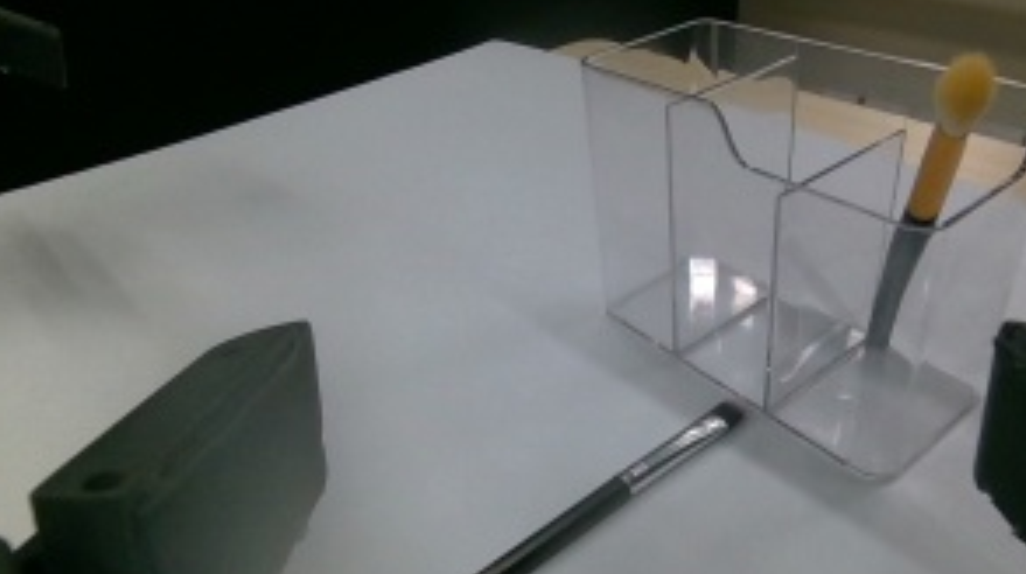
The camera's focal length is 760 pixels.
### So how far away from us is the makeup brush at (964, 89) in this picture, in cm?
~12.7 cm

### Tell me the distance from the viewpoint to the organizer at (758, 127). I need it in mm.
~246 mm

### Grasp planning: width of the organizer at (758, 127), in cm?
~13.0 cm

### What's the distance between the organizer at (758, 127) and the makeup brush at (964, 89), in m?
~0.121 m

